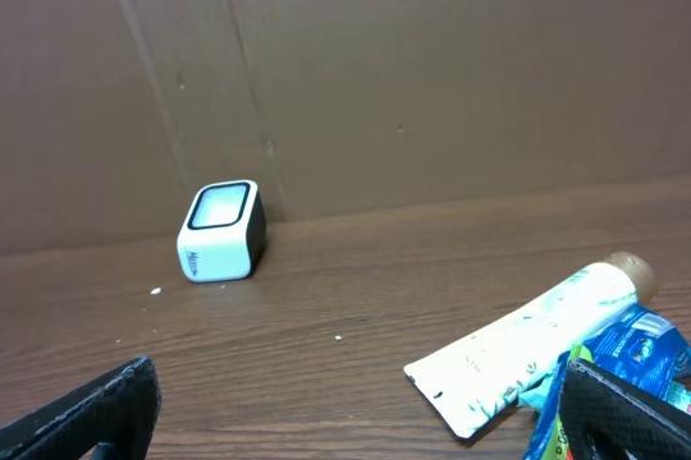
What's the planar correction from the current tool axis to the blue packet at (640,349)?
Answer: right 17.2 centimetres and down 10.1 centimetres
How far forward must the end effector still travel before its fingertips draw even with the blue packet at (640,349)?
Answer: 12.7 centimetres
